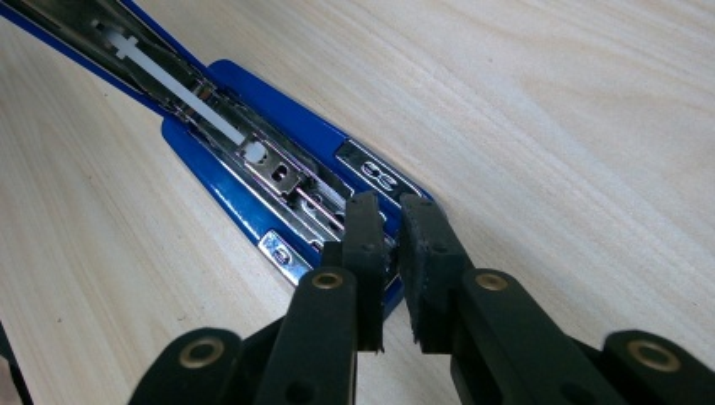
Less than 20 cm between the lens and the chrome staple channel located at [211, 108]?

yes

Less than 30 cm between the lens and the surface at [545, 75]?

yes

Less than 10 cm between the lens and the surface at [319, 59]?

no

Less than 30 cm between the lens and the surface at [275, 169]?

yes

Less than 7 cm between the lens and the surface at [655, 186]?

no

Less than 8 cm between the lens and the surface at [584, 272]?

no

